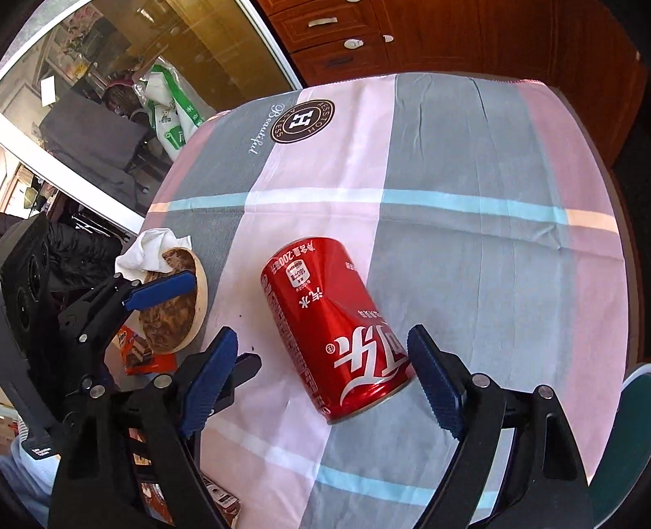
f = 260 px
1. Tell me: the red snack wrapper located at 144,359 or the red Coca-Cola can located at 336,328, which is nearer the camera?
The red Coca-Cola can.
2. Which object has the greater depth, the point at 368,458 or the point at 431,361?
The point at 368,458.
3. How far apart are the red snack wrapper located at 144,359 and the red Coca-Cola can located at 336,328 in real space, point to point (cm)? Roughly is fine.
22 cm.
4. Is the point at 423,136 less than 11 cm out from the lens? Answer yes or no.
No.
